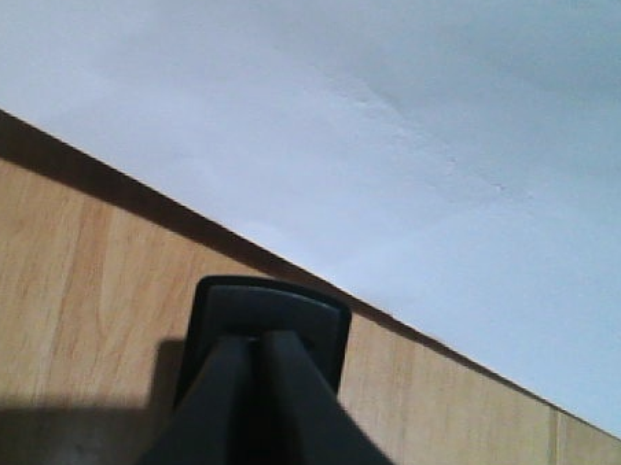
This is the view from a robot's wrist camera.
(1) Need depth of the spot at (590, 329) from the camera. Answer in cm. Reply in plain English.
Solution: The distance from the camera to the spot at (590, 329) is 22 cm.
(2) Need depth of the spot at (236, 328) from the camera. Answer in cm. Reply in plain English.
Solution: The distance from the camera to the spot at (236, 328) is 13 cm.
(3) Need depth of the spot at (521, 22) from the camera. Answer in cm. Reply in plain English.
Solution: The distance from the camera to the spot at (521, 22) is 22 cm.
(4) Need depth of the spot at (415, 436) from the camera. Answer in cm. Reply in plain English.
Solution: The distance from the camera to the spot at (415, 436) is 22 cm.
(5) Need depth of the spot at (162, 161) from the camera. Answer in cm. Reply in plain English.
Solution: The distance from the camera to the spot at (162, 161) is 22 cm.
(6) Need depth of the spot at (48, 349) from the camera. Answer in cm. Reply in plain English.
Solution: The distance from the camera to the spot at (48, 349) is 21 cm.
